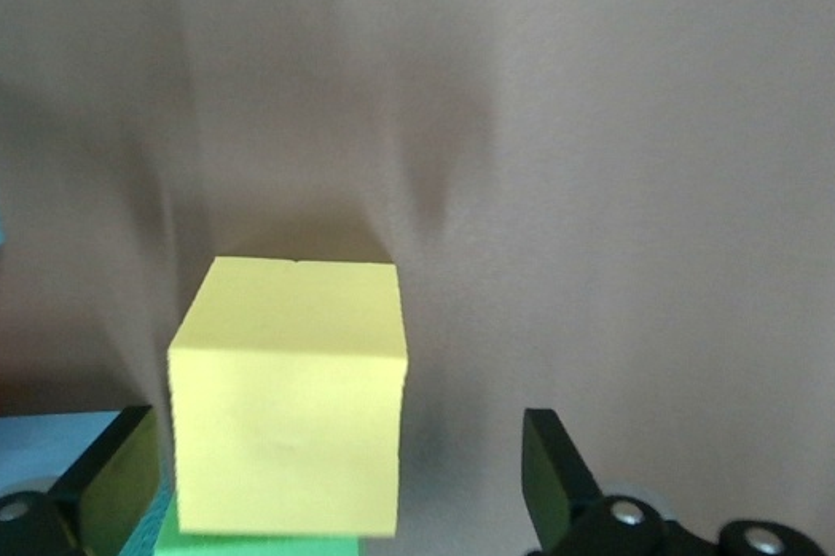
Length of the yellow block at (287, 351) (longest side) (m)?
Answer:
Approximately 0.078 m.
